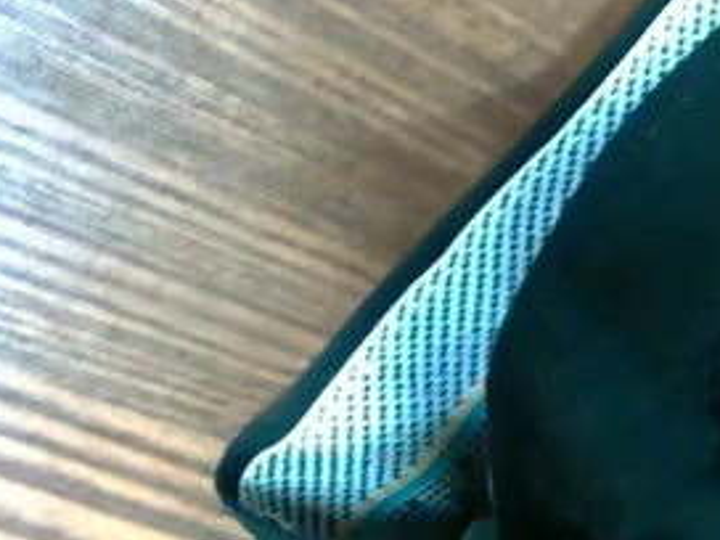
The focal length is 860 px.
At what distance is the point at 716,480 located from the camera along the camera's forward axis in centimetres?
12.2

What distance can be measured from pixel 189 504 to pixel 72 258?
0.038m

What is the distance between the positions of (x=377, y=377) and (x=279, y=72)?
0.125ft

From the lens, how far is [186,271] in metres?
0.112

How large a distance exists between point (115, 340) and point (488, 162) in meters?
0.052

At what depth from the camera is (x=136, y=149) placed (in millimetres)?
106

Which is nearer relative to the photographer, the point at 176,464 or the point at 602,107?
the point at 602,107

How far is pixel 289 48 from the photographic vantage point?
0.337 feet

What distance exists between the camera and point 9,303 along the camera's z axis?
0.368 ft

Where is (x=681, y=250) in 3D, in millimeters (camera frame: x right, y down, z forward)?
(43, -3, 109)

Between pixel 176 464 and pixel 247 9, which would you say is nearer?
pixel 247 9

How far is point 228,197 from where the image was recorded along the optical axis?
0.109 metres

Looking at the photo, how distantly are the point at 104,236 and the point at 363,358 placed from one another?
0.034 meters

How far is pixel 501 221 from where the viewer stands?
10.5cm

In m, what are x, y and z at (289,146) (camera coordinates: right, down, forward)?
(-0.008, -0.015, 0.107)

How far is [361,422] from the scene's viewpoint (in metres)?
0.109

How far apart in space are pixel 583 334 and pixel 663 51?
38mm

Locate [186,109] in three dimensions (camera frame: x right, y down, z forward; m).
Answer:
(-0.019, -0.019, 0.105)

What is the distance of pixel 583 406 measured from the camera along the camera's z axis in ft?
0.376
